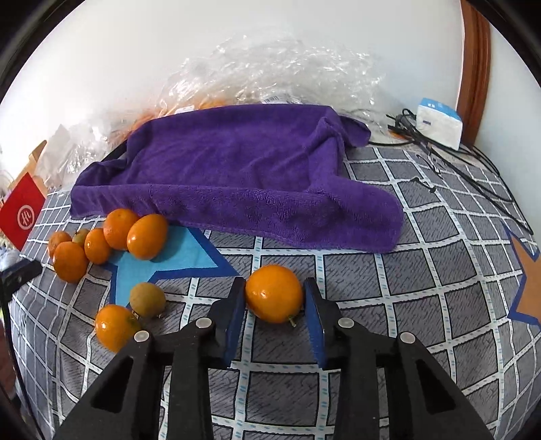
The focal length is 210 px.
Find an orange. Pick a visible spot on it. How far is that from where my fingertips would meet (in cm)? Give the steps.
Where the fingertips would meet: at (276, 288), depth ≈ 12.9 cm
Orange: at (273, 292), depth ≈ 10.1 cm
Ahead = object depth − fingertip depth = 10.1 − 12.9 = -2.8 cm
Right of the fingertips ≈ -0.2 cm
Down from the fingertips ≈ -0.6 cm
Total distance = √(ahead² + right² + down²) = √((-2.8)² + (-0.2)² + (-0.6)²) = 2.9 cm
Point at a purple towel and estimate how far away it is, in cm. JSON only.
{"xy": [256, 170], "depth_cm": 19.8}
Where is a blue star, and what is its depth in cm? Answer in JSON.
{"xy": [188, 254], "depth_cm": 14.9}
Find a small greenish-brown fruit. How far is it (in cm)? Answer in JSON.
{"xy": [147, 298], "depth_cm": 10.9}
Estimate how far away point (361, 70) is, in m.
0.251
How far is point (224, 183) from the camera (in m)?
0.189
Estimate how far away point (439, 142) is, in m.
0.251
